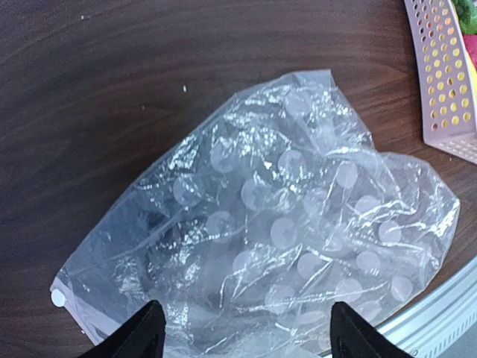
measured fingertip distance to the basket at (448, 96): 28 centimeters.
